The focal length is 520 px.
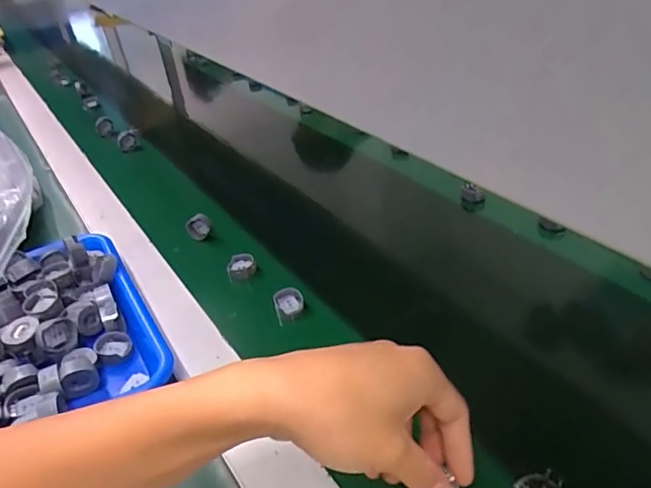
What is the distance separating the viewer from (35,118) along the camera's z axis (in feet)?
2.922

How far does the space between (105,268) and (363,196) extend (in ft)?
3.870

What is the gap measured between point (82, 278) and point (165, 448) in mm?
285

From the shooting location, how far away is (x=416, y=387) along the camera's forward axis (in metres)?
0.279

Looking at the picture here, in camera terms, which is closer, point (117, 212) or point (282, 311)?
point (282, 311)

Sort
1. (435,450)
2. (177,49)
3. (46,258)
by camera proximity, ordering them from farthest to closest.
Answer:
(177,49) → (46,258) → (435,450)

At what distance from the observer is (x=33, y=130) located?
0.864 metres

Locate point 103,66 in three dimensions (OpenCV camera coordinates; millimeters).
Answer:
(-850, -679, 1991)

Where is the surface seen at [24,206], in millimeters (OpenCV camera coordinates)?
(-234, -29, 405)

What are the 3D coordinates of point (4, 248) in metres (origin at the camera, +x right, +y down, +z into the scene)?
(-0.247, 0.003, 0.401)

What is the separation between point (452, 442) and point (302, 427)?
0.105 metres

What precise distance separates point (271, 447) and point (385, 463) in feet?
0.349

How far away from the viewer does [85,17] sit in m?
1.784

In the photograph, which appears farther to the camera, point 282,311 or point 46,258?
point 46,258

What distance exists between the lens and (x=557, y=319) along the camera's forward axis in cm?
94.6

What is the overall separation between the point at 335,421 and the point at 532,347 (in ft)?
2.699

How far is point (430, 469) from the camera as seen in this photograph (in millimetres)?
285

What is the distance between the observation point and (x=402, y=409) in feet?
0.904

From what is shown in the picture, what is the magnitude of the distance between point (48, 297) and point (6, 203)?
0.085 meters

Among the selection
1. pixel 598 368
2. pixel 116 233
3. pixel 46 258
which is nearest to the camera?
pixel 46 258

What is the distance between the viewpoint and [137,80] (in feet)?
6.284

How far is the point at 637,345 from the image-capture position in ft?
2.807

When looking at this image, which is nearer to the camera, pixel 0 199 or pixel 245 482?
pixel 245 482
